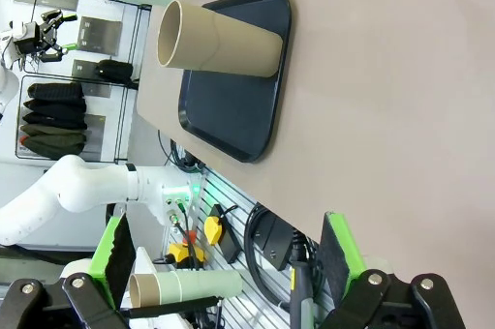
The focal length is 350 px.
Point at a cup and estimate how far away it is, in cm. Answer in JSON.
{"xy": [200, 39], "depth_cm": 40.2}
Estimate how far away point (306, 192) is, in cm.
41.1
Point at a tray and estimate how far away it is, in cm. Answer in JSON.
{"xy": [228, 109], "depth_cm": 59.7}
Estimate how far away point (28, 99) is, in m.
3.65
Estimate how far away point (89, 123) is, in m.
4.20
